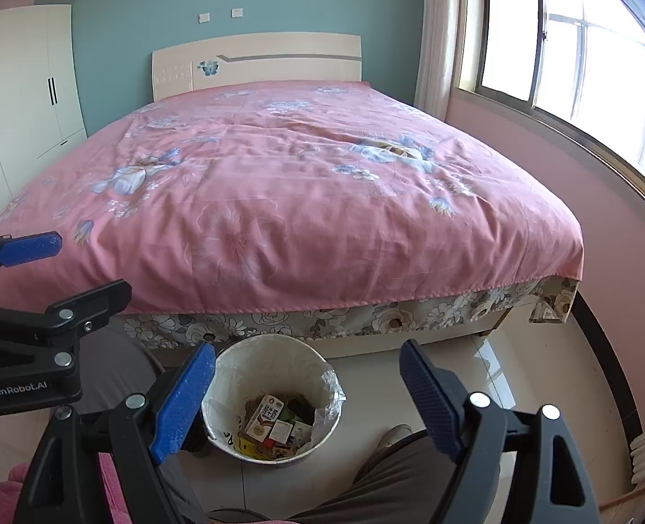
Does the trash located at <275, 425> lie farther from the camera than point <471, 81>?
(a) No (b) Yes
a
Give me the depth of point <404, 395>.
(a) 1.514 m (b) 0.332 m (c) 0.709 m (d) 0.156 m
c
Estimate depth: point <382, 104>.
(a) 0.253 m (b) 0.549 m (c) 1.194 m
c
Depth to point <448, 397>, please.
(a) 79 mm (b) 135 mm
a
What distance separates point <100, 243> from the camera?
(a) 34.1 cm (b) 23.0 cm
a
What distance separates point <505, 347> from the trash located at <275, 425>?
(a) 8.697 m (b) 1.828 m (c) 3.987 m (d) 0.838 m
d
